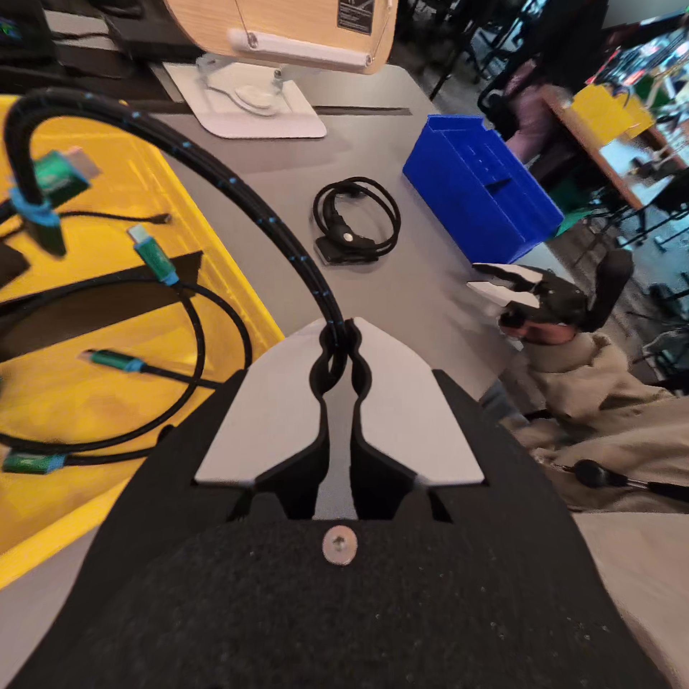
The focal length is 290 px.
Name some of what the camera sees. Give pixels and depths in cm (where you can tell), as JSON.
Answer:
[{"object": "black braided HDMI cable", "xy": [238, 190]}, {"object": "yellow bin", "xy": [195, 231], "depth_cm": 25.3}]

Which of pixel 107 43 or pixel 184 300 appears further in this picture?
pixel 107 43

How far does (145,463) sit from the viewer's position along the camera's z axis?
0.07 m

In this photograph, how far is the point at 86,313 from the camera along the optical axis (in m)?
0.23

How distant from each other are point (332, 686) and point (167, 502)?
0.04 meters

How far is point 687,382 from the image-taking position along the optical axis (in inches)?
32.76

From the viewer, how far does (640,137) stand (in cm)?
179.7

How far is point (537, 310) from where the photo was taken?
40.4 centimetres

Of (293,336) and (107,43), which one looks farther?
(107,43)

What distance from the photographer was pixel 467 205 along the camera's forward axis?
0.51 meters

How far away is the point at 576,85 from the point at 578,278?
50.68 inches

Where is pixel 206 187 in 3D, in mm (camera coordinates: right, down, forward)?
(-178, -203, 373)

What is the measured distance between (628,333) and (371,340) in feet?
10.45

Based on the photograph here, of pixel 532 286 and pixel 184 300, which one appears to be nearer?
pixel 184 300

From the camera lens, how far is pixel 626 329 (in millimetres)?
2348

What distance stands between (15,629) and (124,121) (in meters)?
0.31

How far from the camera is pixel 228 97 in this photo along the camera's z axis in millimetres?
446

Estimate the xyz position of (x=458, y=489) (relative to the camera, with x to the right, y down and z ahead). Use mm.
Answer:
(24, 31, 62)
